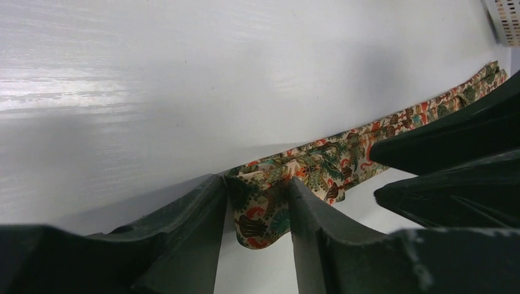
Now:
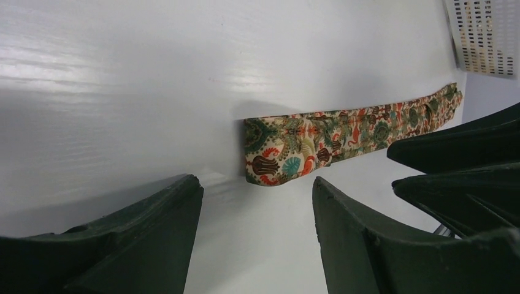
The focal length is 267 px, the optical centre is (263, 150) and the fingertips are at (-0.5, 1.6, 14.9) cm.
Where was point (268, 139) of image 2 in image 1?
[250, 198]
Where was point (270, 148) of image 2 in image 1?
[253, 207]
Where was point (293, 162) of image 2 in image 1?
[282, 215]
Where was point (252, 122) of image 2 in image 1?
[230, 180]
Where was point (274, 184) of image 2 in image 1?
[264, 245]
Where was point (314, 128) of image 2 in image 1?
[303, 169]
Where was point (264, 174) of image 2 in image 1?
[251, 237]
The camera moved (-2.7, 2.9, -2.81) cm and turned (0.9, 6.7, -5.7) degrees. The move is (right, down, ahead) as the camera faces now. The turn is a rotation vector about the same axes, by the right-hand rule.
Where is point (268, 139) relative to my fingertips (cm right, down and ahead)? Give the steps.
Same point in image 1: (250, 198)
Lens distortion: small
Corrected for the turn = (250, 198) rotated by (-0.9, -6.7, 5.7) degrees = (213, 200)
Parallax in y = 200 − 139 = 61 px
Pixels from centre = 200 − 150 = 50 px
Depth = (focal length × move down − pixels from centre × move ahead) / parallax = (267 × 2.9 − 50 × (-2.81)) / 61 = (774.3 − (-140.5)) / 61 = 914.8 / 61 = 15.0 cm
Right of the camera = (x − centre x) × depth / focal length = (268 − 263) × 15.0 / 267 = 0.3 cm
Down from the camera = (y − centre y) × depth / focal length = (139 − 150) × 15.0 / 267 = -0.6 cm
Offset = (right, down, depth) − fingertips = (0.3, -0.6, 15.0) − (-0.5, 1.6, 14.9) = (0.8, -2.2, 0.1) cm
Between the fingers? no
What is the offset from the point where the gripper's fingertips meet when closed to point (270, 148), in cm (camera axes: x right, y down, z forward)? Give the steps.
Same point in image 1: (253, 207)
Lens distortion: small
Corrected for the turn = (253, 207) rotated by (-0.9, -6.7, 5.7) degrees = (215, 209)
Parallax in y = 209 − 148 = 61 px
Pixels from centre = 209 − 150 = 59 px
Depth = (focal length × move down − pixels from centre × move ahead) / parallax = (267 × 2.9 − 59 × (-2.81)) / 61 = (774.3 − (-165.79)) / 61 = 940.09 / 61 = 15.4 cm
Right of the camera = (x − centre x) × depth / focal length = (270 − 263) × 15.4 / 267 = 0.4 cm
Down from the camera = (y − centre y) × depth / focal length = (148 − 150) × 15.4 / 267 = -0.1 cm
Offset = (right, down, depth) − fingertips = (0.4, -0.1, 15.4) − (-0.5, 1.6, 14.9) = (0.9, -1.7, 0.5) cm
Between the fingers? no
